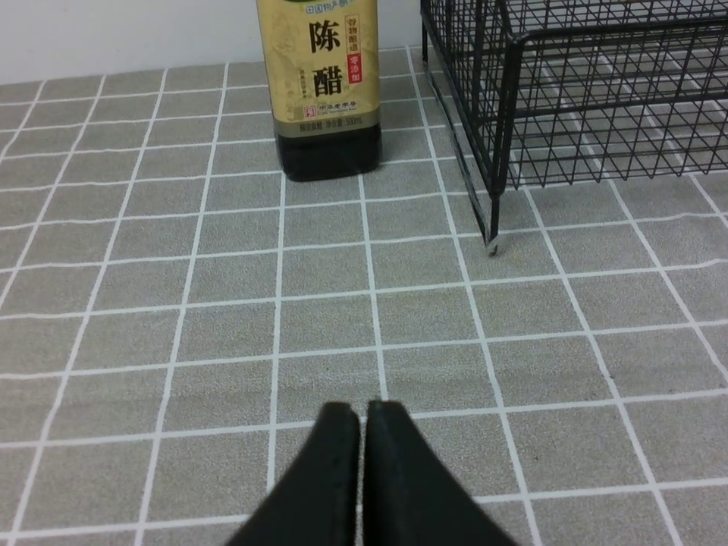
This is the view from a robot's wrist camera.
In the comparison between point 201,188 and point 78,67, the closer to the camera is point 201,188.
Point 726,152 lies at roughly 421 mm from the camera.
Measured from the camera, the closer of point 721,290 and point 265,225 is point 721,290.
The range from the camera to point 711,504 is 252 mm.
